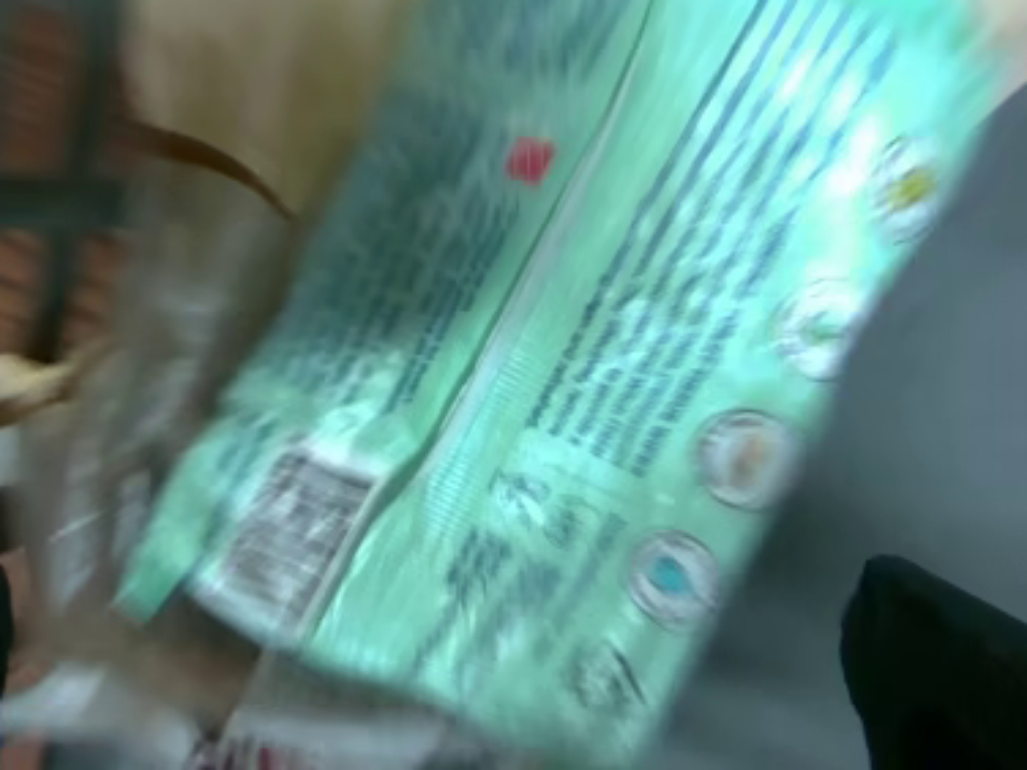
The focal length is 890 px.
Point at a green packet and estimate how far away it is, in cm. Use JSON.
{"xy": [482, 479], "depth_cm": 11.3}
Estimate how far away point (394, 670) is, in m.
0.12
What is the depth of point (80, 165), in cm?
14.7
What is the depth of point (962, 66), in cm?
10.6
